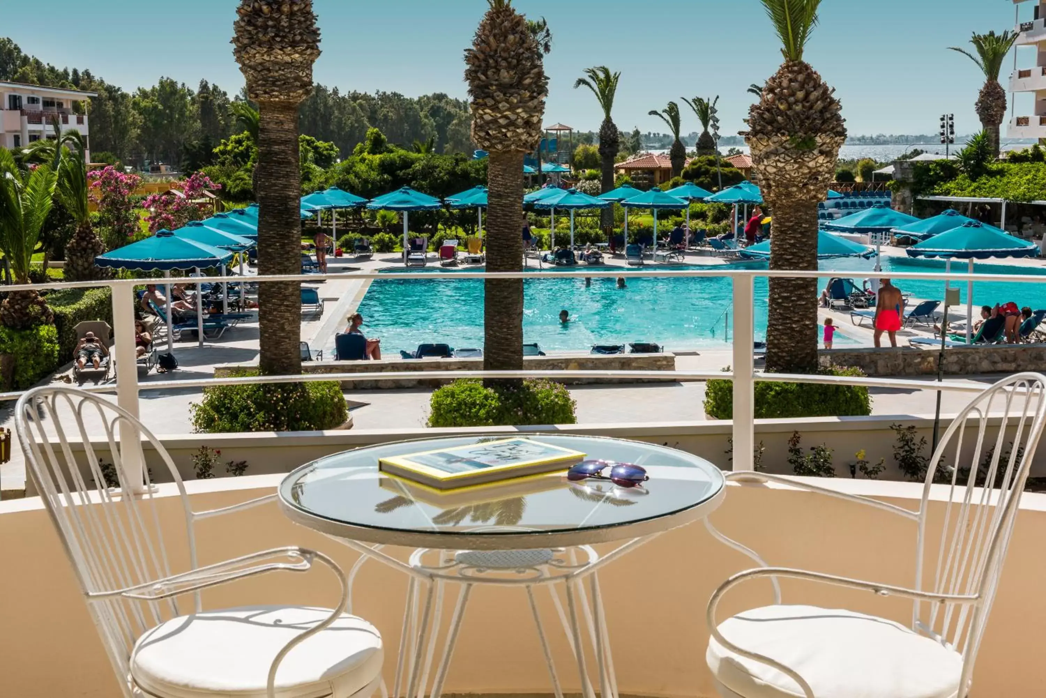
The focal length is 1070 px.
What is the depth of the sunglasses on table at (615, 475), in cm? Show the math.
Edge pixels: (568, 469), (648, 478)
Physical span ≈ 20.9 cm
Span in the image = √((648 - 568)² + (478 - 469)²) = 81 px
Distance = focal length · physical span / span in the image = 1070 · 20.9 / 81 = 276.1 cm
